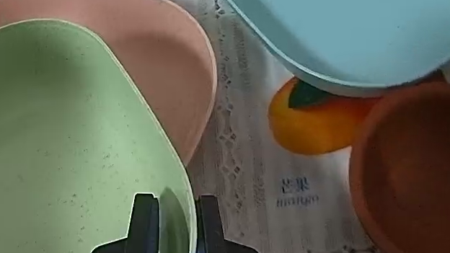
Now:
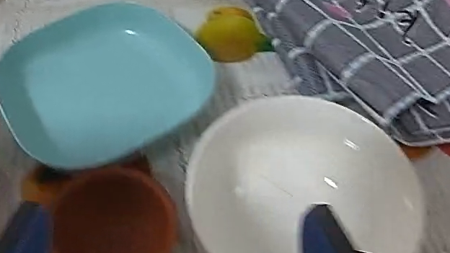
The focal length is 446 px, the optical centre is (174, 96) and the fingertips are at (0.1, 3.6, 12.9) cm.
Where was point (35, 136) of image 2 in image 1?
[282, 40]
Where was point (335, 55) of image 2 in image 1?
out of view
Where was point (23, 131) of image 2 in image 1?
[265, 32]
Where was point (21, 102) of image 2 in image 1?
out of view
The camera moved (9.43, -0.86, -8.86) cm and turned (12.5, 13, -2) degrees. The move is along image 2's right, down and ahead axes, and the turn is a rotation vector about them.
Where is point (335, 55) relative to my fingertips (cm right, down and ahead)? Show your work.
Match in image 1: out of view, so can't triangulate
Depth by eye: about 27.9 cm
Right of the camera: about 10.6 cm
Down from the camera: about -2.7 cm
From the fingertips = (right, down, depth) - fingertips = (10.6, -2.7, 27.9) - (0.1, 3.6, 12.9) = (10.5, -6.3, 15.0) cm
Between the fingers? no
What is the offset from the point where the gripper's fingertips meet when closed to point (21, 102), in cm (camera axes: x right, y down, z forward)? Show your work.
Match in image 1: out of view, so can't triangulate
Depth by eye: about 30.6 cm
Right of the camera: about -11.0 cm
Down from the camera: about 0.5 cm
From the fingertips = (right, down, depth) - fingertips = (-11.0, 0.5, 30.6) - (0.1, 3.6, 12.9) = (-11.1, -3.1, 17.7) cm
Between the fingers? no
